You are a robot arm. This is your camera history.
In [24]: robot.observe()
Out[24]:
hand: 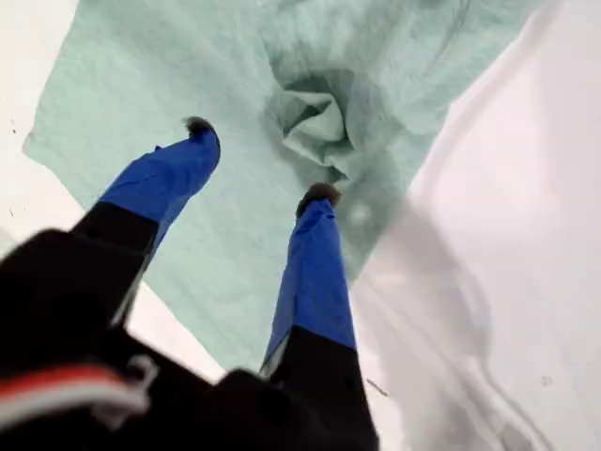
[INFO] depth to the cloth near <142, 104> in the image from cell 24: 31.0 cm
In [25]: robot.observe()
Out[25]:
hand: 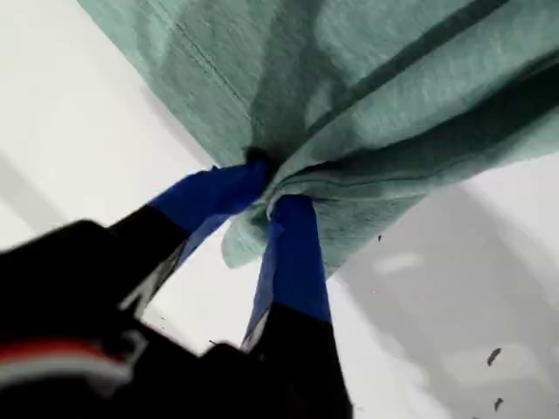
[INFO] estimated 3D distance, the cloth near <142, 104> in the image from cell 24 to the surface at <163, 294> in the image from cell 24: 14.9 cm
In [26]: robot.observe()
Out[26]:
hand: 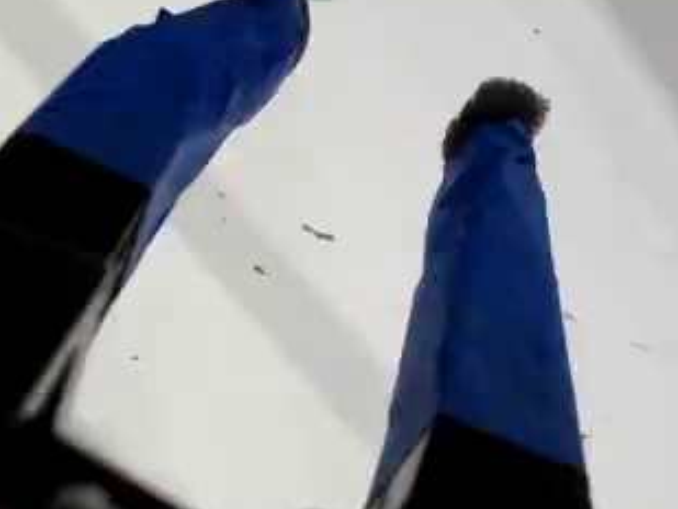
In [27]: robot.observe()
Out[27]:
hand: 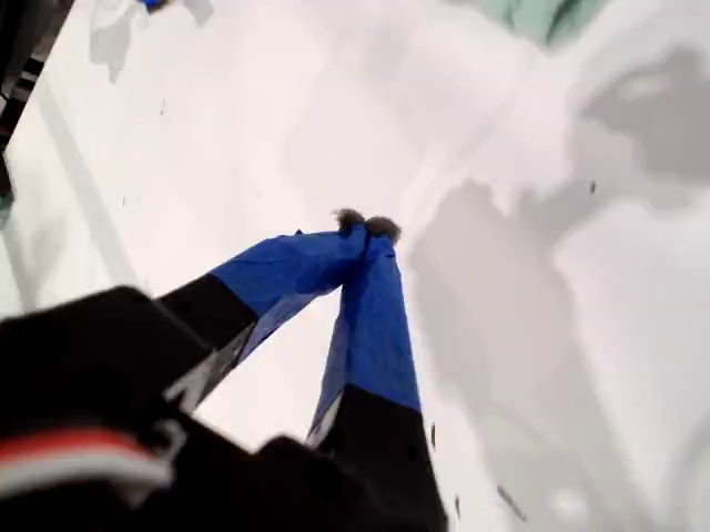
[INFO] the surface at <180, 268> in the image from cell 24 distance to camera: 34.9 cm
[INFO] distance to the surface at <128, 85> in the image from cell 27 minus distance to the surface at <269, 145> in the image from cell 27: 8.9 cm
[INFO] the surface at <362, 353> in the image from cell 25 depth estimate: 21.2 cm
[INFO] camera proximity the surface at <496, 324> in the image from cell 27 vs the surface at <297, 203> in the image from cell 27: the surface at <496, 324> in the image from cell 27
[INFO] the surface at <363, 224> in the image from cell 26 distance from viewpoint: 31.0 cm
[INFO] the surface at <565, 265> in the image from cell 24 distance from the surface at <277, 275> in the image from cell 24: 17.1 cm
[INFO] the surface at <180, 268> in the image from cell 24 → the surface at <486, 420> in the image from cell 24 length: 23.1 cm
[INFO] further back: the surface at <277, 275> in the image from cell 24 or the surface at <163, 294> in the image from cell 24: the surface at <163, 294> in the image from cell 24
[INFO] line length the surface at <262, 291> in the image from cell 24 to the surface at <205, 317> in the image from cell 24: 6.3 cm
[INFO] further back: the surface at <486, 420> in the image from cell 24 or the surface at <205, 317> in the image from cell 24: the surface at <205, 317> in the image from cell 24
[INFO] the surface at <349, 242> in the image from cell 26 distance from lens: 31.7 cm
